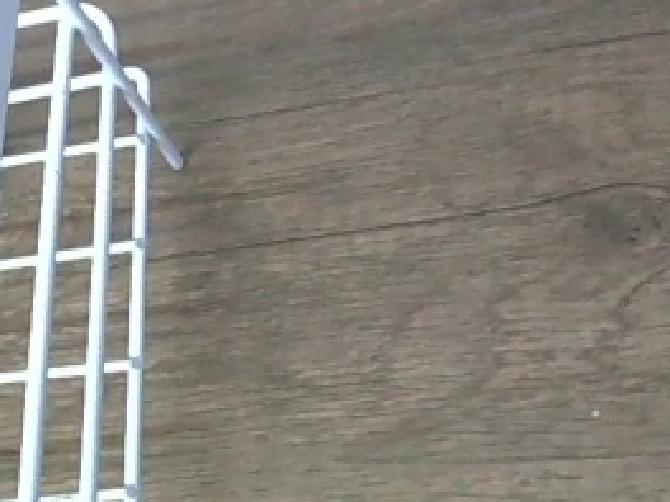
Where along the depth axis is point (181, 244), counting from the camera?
282mm.

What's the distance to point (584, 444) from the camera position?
232mm.

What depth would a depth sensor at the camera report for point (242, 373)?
265mm.

